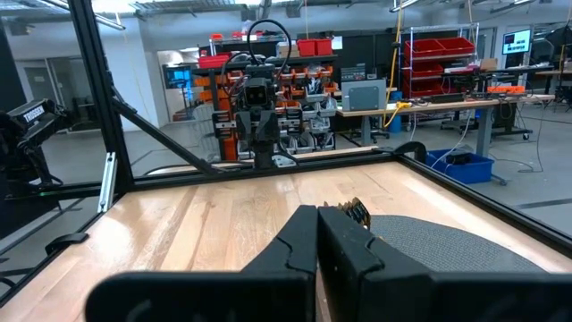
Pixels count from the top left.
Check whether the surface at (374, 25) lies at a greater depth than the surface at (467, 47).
Yes
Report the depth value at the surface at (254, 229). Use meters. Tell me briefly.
0.49 meters, roughly.
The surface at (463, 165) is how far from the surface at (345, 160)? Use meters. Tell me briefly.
Roughly 2.00 meters in a straight line.
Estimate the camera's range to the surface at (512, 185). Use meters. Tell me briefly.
About 2.34 meters.
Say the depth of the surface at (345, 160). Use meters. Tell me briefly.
Around 0.77 meters.
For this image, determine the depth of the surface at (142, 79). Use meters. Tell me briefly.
Roughly 4.28 meters.
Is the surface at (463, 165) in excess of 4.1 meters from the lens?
No
